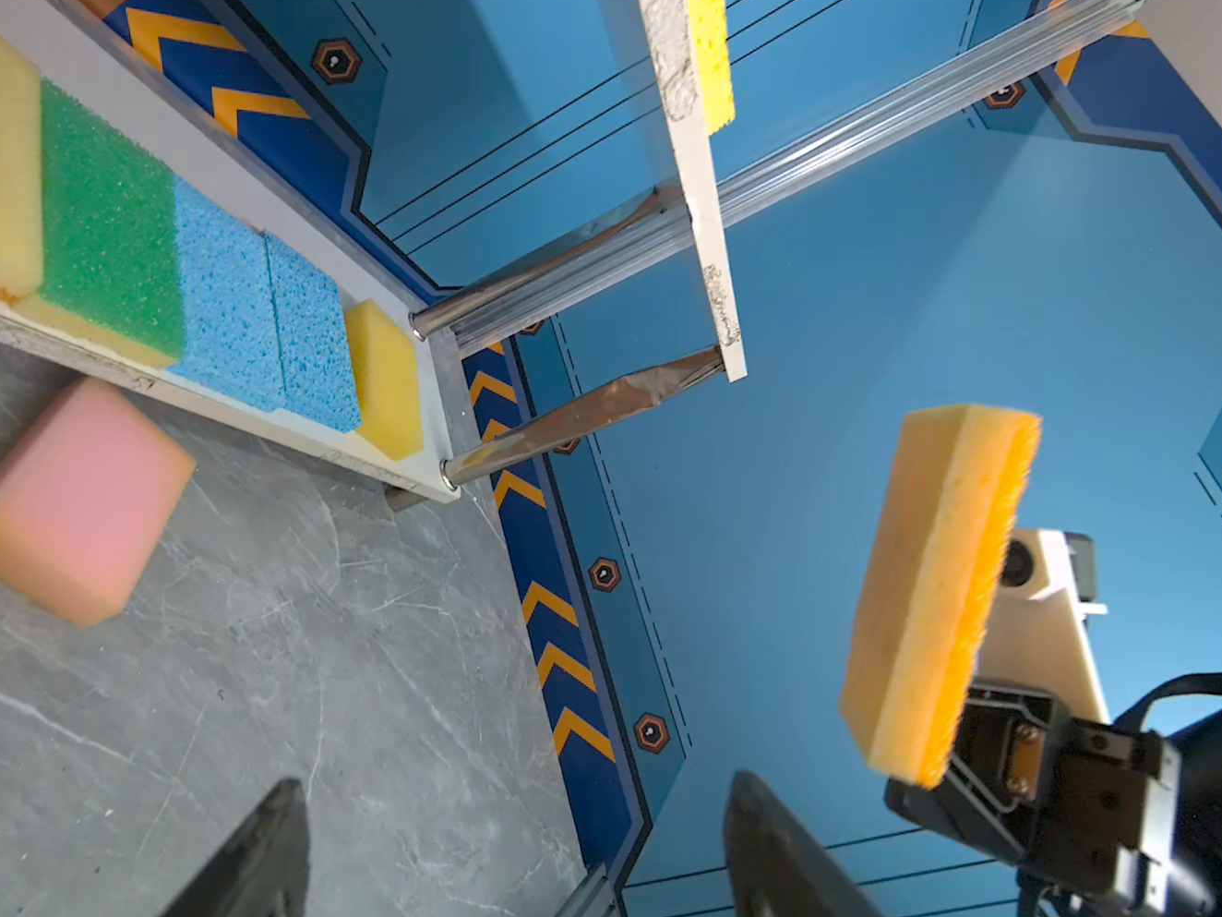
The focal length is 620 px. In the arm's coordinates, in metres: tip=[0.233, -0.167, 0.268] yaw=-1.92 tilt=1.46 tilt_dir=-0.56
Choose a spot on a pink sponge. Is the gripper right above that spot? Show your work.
Pink sponge: pixel (70, 500)
Where the gripper would land: left of the picture
Gap right in the picture ≈ -0.003 m
Gap up in the picture ≈ 0.173 m
Picture right, in the arm's axes = (cos(yaw), sin(yaw)) = (cos(-1.92), sin(-1.92)) = (-0.342, -0.940)
Picture up, in the arm's axes = (-sin(yaw), cos(yaw)) = (0.940, -0.342)
Move = gap right * picture right + gap up * picture up = -0.003 * (-0.342, -0.940) + 0.173 * (0.940, -0.342) = (0.164, -0.056) m
New position = tip + move = (0.233, -0.167) + (0.164, -0.056) = (0.397, -0.223) m
Distance to move = sqrt(0.164^2 + (-0.056)^2) = 0.173 m
Lined up (within 0.02 m)? 0.173 >= 0.02, so no
